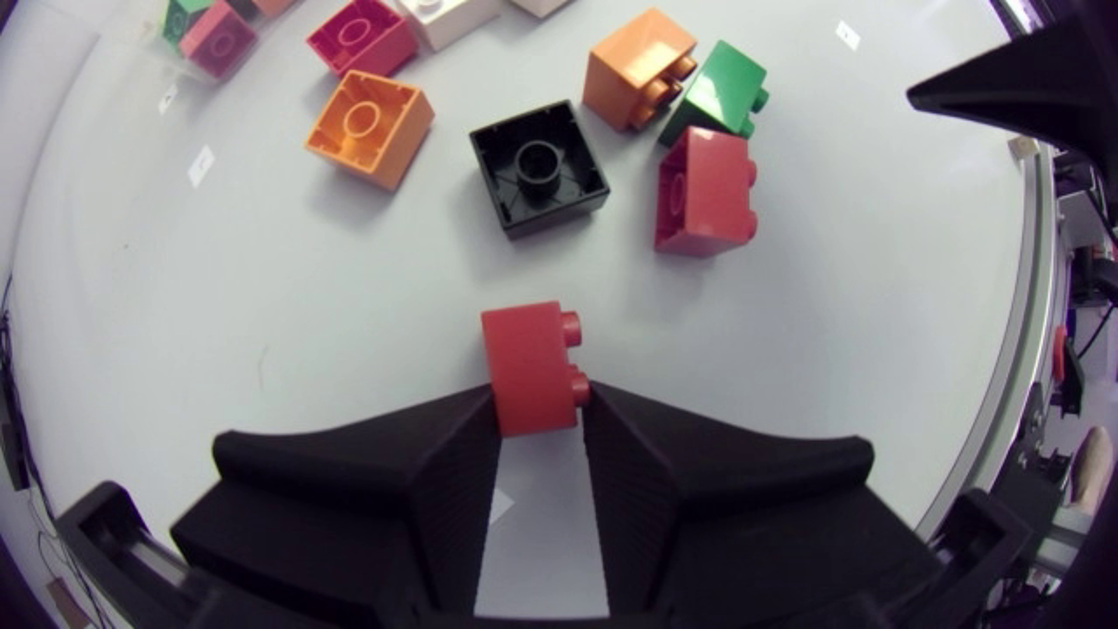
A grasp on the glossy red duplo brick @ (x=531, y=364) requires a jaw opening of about 2 centimetres.
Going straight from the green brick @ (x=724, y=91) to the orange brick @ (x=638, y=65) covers 3 centimetres.
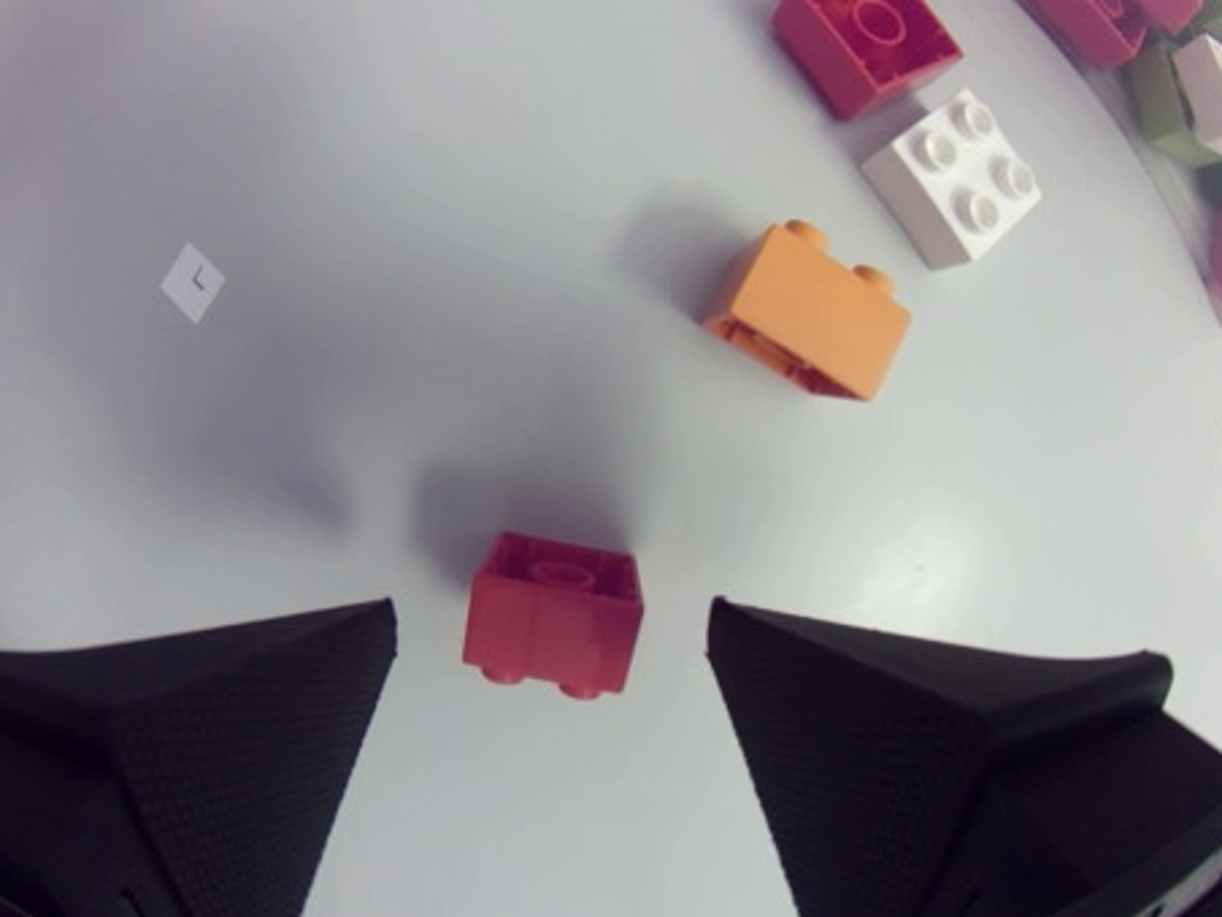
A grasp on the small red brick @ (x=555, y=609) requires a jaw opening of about 3 centimetres.
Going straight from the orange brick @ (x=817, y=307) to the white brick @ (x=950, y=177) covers 5 centimetres.
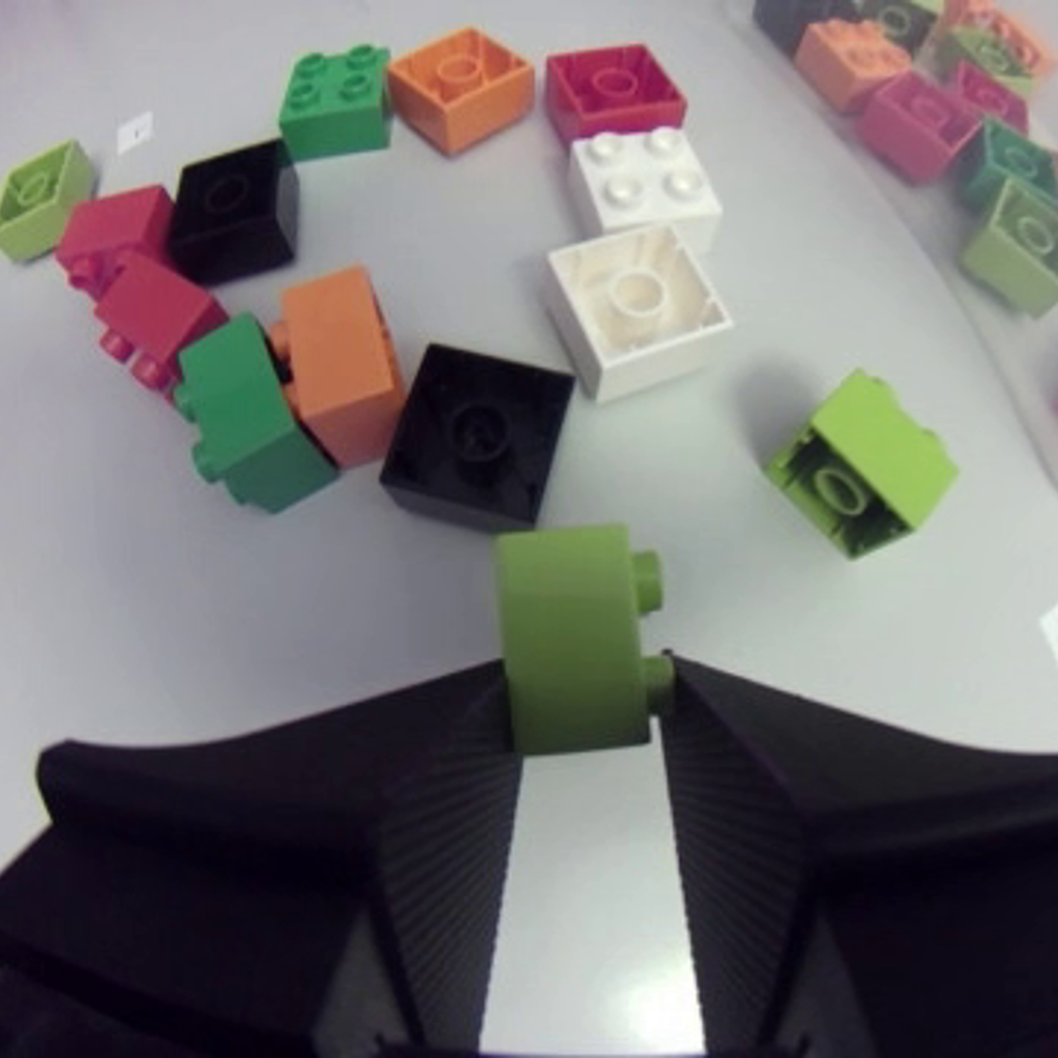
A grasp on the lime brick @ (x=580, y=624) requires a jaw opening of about 2 centimetres.
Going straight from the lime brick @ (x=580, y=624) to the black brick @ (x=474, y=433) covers 6 centimetres.
